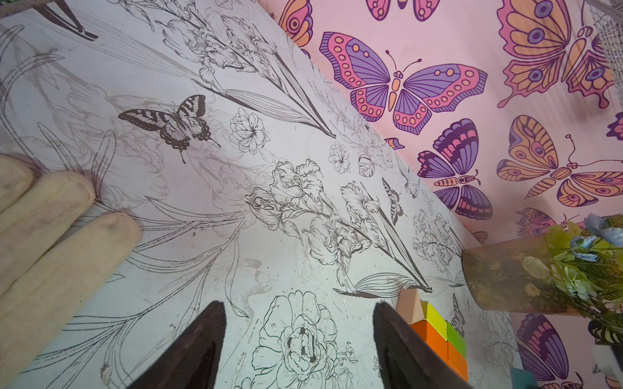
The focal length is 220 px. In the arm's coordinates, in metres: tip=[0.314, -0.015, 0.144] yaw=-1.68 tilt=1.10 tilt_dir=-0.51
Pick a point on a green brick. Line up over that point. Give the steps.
Green brick: pixel (455, 339)
Spot straight below the gripper: (206, 315)
Error right in the image ≈ 0.400 m
Error up in the image ≈ -0.035 m
Image right, in the arm's axes = (cos(yaw), sin(yaw)) = (cos(-1.68), sin(-1.68)) = (-0.109, -0.994)
Image up, in the arm's axes = (-sin(yaw), cos(yaw)) = (0.994, -0.109)
Move = error right × image right + error up × image up = 0.400 × (-0.109, -0.994) + (-0.035) × (0.994, -0.109) = (-0.078, -0.394) m
Goal = tip + move = (0.314, -0.015) + (-0.078, -0.394) = (0.236, -0.409) m
Distance to move = √((-0.078)² + (-0.394)²) = 0.402 m
Lined up before moving (within 0.02 m)? 0.402 ≥ 0.02, so no
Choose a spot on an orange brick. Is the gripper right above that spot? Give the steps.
Orange brick: pixel (457, 362)
Spot straight below the gripper: (206, 315)
Error right in the image ≈ 0.389 m
Error up in the image ≈ -0.063 m
Image right, in the arm's axes = (cos(yaw), sin(yaw)) = (cos(-1.68), sin(-1.68)) = (-0.109, -0.994)
Image up, in the arm's axes = (-sin(yaw), cos(yaw)) = (0.994, -0.109)
Move = error right × image right + error up × image up = 0.389 × (-0.109, -0.994) + (-0.063) × (0.994, -0.109) = (-0.105, -0.380) m
Goal = tip + move = (0.314, -0.015) + (-0.105, -0.380) = (0.209, -0.395) m
Distance to move = √((-0.105)² + (-0.380)²) = 0.394 m
Lined up (within 0.02 m)? 0.394 ≥ 0.02, so no
